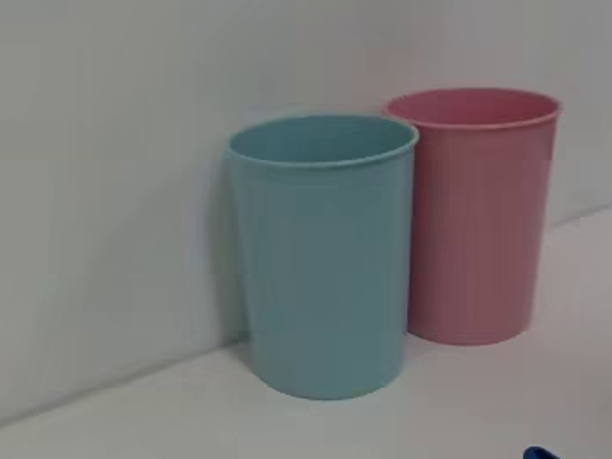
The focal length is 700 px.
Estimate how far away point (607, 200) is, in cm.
95.9
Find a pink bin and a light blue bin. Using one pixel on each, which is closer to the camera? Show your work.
Pink bin: pixel (477, 212), depth: about 62.3 cm
Light blue bin: pixel (324, 255), depth: about 56.5 cm
Compare the depths: 56.5 < 62.3
Closer to the camera: light blue bin
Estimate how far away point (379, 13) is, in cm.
68.4
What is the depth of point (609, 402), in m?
0.593
